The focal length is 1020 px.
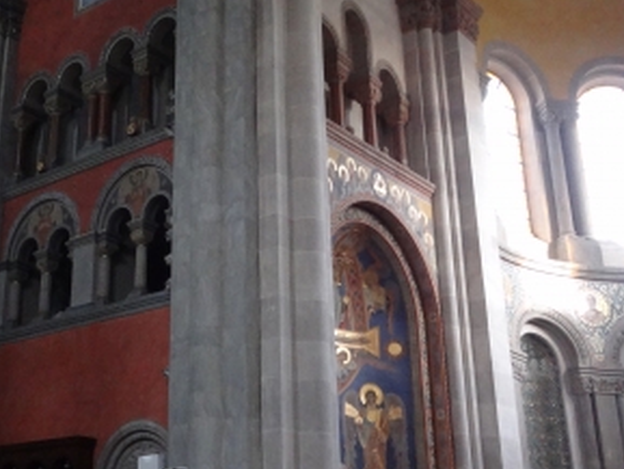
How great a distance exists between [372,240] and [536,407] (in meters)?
5.37

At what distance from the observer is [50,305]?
53.4 ft

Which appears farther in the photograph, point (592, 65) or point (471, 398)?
point (592, 65)

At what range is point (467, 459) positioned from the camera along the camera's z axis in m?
15.7

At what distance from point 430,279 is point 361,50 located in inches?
155

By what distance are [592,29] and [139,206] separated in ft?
37.4

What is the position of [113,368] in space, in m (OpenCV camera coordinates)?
(-2.86, 1.93, 14.51)

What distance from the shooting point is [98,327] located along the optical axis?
15.0 meters

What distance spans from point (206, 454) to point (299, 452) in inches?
43.1

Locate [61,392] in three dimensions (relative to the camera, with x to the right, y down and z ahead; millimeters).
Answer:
(-3786, 2398, 15160)

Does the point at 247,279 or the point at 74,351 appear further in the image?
the point at 74,351

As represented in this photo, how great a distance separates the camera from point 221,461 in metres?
12.1

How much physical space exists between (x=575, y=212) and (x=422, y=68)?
4853 millimetres

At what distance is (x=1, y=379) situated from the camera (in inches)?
641

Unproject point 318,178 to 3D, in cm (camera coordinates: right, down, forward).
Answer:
(7, -74, 1352)

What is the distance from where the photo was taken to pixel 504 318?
17344mm

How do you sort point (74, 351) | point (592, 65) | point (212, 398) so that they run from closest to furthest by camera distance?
point (212, 398) → point (74, 351) → point (592, 65)

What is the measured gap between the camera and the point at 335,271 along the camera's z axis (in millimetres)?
15385

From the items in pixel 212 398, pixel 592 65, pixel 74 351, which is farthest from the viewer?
pixel 592 65

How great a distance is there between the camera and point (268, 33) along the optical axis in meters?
13.9

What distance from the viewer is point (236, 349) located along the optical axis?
493 inches

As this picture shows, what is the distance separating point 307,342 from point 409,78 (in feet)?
23.7
